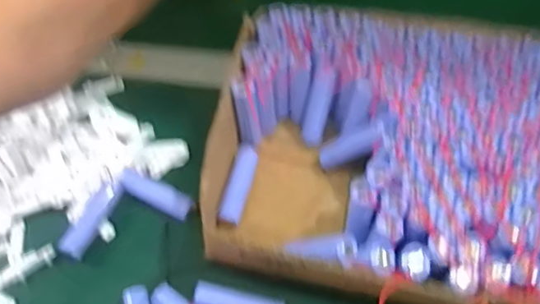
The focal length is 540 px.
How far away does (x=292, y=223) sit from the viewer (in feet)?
1.380

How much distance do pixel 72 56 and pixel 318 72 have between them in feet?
0.634

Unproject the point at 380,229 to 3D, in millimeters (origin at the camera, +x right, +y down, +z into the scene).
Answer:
(74, 52, 359)

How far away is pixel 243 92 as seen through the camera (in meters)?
0.422

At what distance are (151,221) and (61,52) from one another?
0.161 meters

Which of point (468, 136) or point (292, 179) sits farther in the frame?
point (292, 179)

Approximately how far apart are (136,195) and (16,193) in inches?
3.91

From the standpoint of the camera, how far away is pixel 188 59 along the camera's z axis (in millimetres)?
538

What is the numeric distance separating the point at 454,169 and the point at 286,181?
13.4cm

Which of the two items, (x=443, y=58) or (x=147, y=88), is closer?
(x=443, y=58)

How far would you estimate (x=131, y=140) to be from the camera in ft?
1.560

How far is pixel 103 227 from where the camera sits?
1.410 feet

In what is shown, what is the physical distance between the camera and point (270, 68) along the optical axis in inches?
17.22

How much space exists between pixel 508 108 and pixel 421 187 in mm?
101

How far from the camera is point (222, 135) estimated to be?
40.4 cm

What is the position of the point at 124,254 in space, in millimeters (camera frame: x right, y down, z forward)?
(-116, 81, 427)

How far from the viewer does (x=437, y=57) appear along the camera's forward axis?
1.415ft

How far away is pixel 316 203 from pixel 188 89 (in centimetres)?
17.6

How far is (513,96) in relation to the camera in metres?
0.409

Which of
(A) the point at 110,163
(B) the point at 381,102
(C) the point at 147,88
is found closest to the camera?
(B) the point at 381,102

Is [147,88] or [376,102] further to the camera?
[147,88]

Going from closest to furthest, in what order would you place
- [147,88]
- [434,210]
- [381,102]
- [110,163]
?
1. [434,210]
2. [381,102]
3. [110,163]
4. [147,88]

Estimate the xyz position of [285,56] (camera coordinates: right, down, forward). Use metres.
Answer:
(0.013, -0.078, 0.438)
